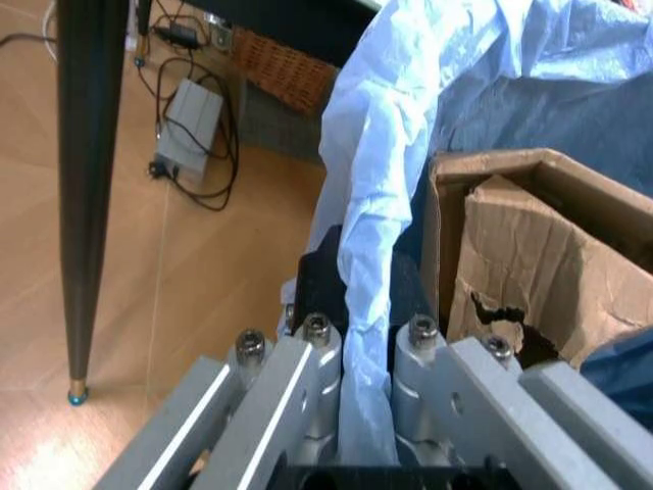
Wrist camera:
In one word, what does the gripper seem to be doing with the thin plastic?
holding
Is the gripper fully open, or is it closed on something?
closed on something
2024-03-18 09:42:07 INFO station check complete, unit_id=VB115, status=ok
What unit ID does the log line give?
VB115
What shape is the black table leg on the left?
long and tapered
How do the black table leg seen at (88, 185) and the torn brown cardboard carton seen at (520, 256) compare, which is closer to the camera? Reply in plain English.
The torn brown cardboard carton is nearer.
How far from the camera would you say the crinkled light-blue bag seen at (383, 153) is? Reply in plain English.
Roughly 9.3 cm from the viewpoint.
